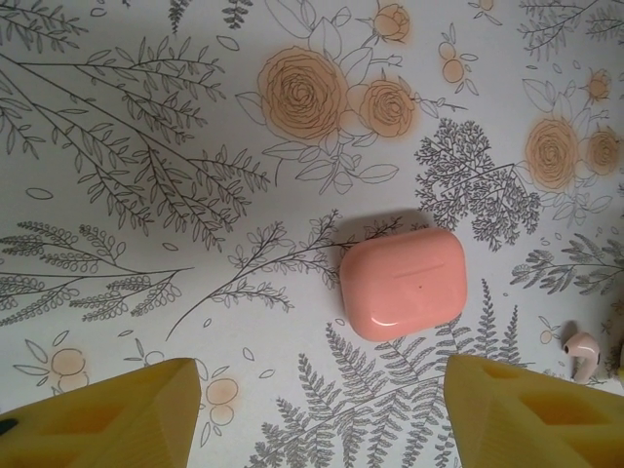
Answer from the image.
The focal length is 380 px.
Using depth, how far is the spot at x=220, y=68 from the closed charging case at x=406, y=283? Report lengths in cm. approx. 11.6 cm
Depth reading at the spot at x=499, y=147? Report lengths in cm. approx. 19.9 cm
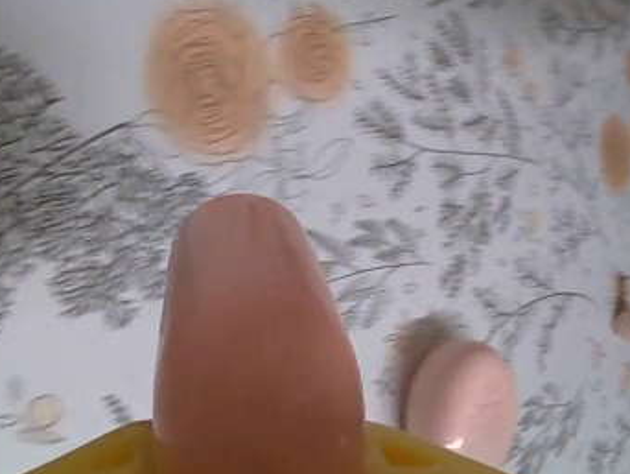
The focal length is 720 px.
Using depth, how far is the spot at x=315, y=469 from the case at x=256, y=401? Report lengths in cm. approx. 0.8 cm
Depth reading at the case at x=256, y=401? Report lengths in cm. approx. 6.6 cm
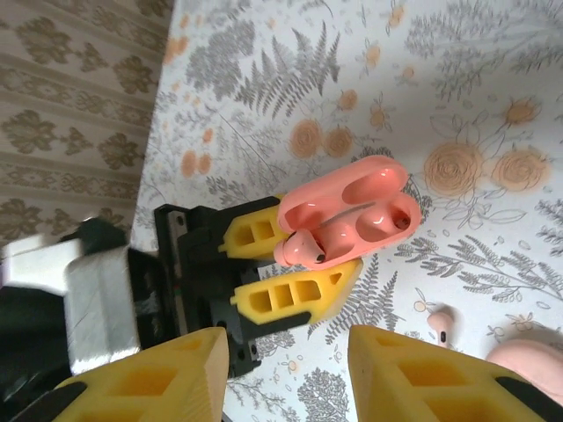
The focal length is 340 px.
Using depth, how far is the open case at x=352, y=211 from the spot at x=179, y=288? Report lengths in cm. approx. 9.7 cm
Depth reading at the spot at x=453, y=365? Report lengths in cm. approx. 6.8 cm
